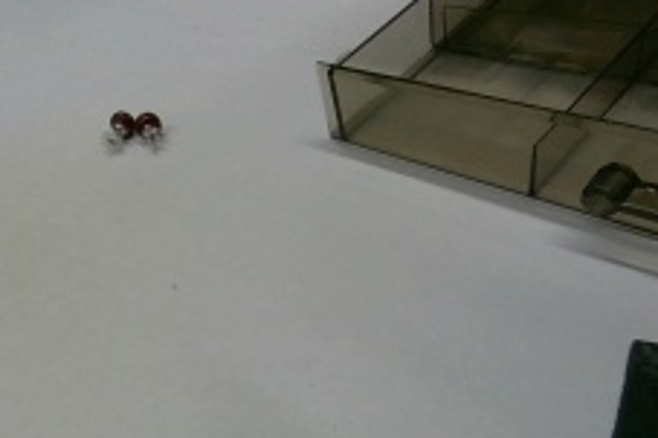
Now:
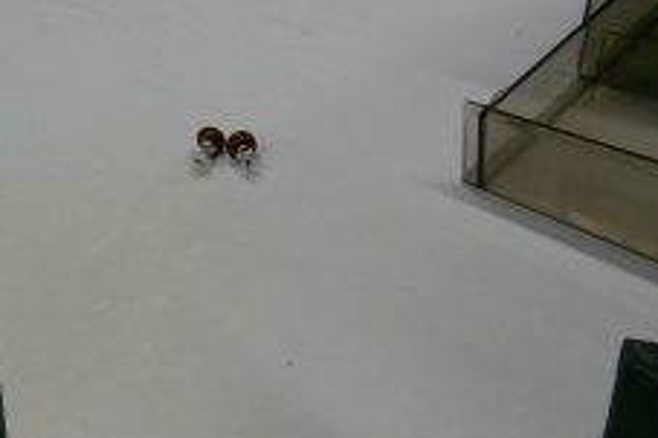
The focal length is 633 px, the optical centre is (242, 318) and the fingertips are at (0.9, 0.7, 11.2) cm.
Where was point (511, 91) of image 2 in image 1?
[357, 51]
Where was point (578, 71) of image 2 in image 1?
[430, 41]
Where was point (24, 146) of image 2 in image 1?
out of view
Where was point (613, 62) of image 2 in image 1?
[462, 33]
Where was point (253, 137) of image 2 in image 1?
[157, 117]
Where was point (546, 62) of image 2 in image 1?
[391, 26]
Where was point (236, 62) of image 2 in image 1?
[150, 62]
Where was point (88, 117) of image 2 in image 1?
[20, 117]
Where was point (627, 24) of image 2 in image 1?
out of view
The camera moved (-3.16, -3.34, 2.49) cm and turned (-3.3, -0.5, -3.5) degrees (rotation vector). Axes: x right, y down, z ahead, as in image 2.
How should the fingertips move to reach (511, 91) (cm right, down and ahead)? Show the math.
Same point in image 1: (357, 51)
Lens distortion: small
Corrected for the turn = (357, 51) rotated by (3.3, 0.5, 3.5) degrees = (384, 14)
Shift in x = 384 - 511 = -127 px
Pixels from centre = 384 - 242 = 142 px
Depth = (focal length * move right - pixels from centre * move ahead) / shift = (633 * (-3.16) - 142 * 2.49) / (-127) = (-2000.28 - 353.58) / (-127) = -2353.86 / (-127) = 18.5 cm
Right of the camera = (x - centre x) * depth / focal length = (511 - 242) * 18.5 / 633 = 7.9 cm
Down from the camera = (y - centre y) * depth / focal length = (91 - 318) * 18.5 / 633 = -6.6 cm
Offset = (right, down, depth) - fingertips = (7.9, -6.6, 18.5) - (0.9, 0.7, 11.2) = (7.0, -7.3, 7.3) cm
Between the fingers? no
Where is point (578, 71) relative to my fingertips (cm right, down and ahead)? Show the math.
Same point in image 1: (430, 41)
Lens distortion: small
Corrected for the turn = (430, 41) rotated by (3.3, 0.5, 3.5) degrees = (459, 8)
Shift in x = 459 - 578 = -119 px
Pixels from centre = 459 - 242 = 217 px
Depth = (focal length * move right - pixels from centre * move ahead) / shift = (633 * (-3.16) - 217 * 2.49) / (-119) = (-2000.28 - 540.33) / (-119) = -2540.61 / (-119) = 21.3 cm
Right of the camera = (x - centre x) * depth / focal length = (578 - 242) * 21.3 / 633 = 11.3 cm
Down from the camera = (y - centre y) * depth / focal length = (71 - 318) * 21.3 / 633 = -8.3 cm
Offset = (right, down, depth) - fingertips = (11.3, -8.3, 21.3) - (0.9, 0.7, 11.2) = (10.4, -9.0, 10.1) cm
Between the fingers? no
